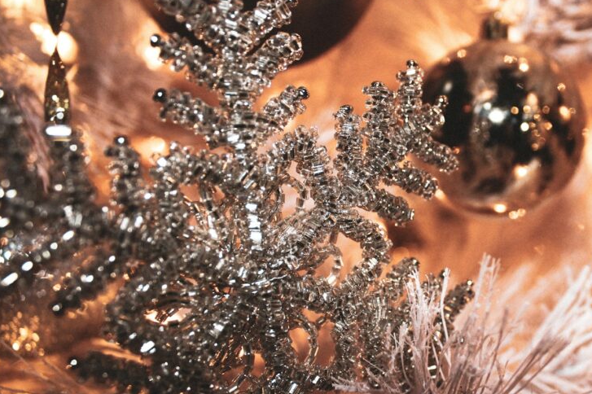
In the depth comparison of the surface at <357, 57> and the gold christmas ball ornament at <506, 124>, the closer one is the gold christmas ball ornament at <506, 124>.
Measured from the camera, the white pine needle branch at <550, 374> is 33 centimeters away.
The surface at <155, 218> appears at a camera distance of 25 centimeters.
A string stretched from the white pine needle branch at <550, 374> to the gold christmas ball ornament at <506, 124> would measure 9 centimeters.
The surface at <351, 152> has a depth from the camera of 29 centimeters.
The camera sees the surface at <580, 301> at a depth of 33 centimeters.
